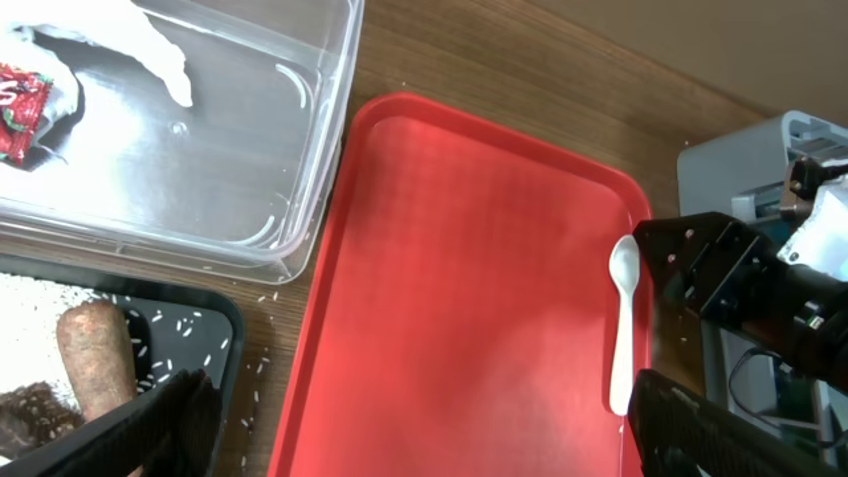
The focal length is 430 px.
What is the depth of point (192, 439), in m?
0.085
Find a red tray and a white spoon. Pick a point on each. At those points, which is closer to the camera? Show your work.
Red tray: pixel (448, 384), depth ≈ 32.8 cm
White spoon: pixel (626, 252), depth ≈ 40.3 cm
Depths: 32.8 < 40.3
Closer to the camera: red tray
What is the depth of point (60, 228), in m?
0.261
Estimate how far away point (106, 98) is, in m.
0.284
